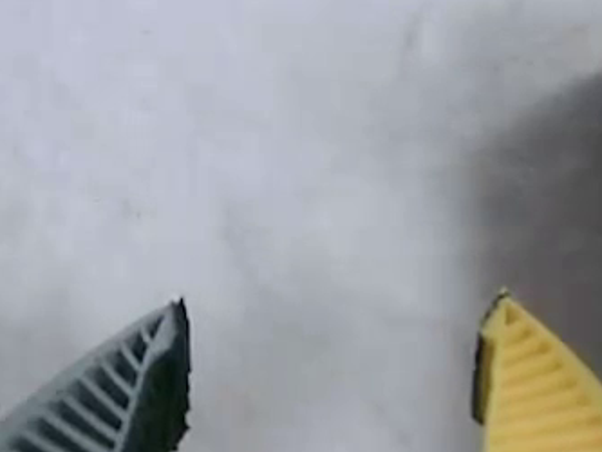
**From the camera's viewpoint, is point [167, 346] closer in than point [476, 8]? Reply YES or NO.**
YES

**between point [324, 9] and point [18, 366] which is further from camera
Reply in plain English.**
Point [324, 9], I'd say.

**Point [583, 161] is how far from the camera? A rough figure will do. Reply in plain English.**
Approximately 20 cm.

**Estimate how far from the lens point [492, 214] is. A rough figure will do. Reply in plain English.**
That's 19 cm.

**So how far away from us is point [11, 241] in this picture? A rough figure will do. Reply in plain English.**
20 cm.

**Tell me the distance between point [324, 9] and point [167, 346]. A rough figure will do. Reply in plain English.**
I'd say 13 cm.

